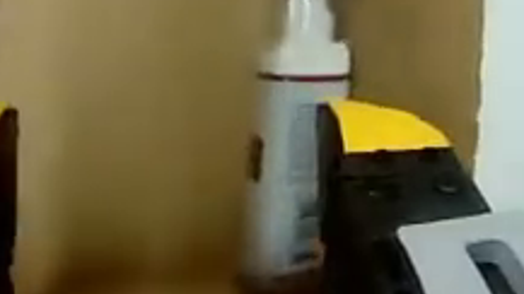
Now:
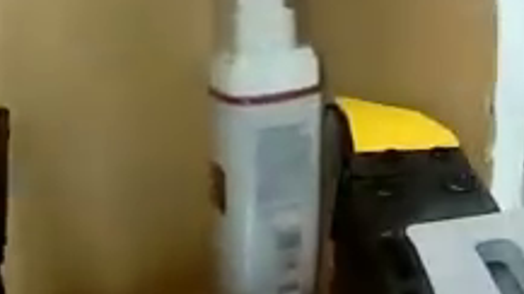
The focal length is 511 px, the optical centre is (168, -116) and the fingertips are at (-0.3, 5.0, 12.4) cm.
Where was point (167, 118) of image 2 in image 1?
[216, 96]
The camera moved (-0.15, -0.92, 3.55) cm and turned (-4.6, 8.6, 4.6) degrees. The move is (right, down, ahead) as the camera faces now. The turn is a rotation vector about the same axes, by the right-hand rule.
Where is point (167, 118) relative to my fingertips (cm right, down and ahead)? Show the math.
Same point in image 1: (216, 96)
Lens distortion: large, but it mostly cancels out here
Without the rotation = (216, 96) rotated by (4.6, -8.6, -4.6) degrees = (154, 47)
Shift in y = 47 - 118 = -71 px
Pixels from centre = 47 - (-116) = 163 px
Depth = (focal length * move down - pixels from centre * move ahead) / shift = (511 * (-0.92) - 163 * 3.55) / (-71) = (-470.12 - 578.65) / (-71) = -1048.77 / (-71) = 14.8 cm
Right of the camera: about 0.0 cm
Down from the camera: about 7.3 cm
From the fingertips = (right, down, depth) - fingertips = (0.0, 7.3, 14.8) - (-0.3, 5.0, 12.4) = (0.3, 2.3, 2.4) cm
Would the fingertips close on that exact spot? no
